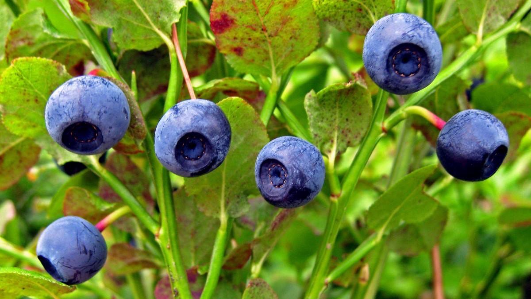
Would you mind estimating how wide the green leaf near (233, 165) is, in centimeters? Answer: Something like 0.7 centimeters.
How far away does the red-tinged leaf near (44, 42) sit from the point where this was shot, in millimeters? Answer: Estimated at 100 millimeters.
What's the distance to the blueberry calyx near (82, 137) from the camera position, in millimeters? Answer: Close to 84 millimeters.
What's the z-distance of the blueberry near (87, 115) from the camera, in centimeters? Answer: Roughly 8.2 centimeters.
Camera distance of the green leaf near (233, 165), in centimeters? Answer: It's roughly 9.0 centimeters from the lens.
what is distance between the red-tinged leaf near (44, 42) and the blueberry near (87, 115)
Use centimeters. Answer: My estimate is 2.2 centimeters.
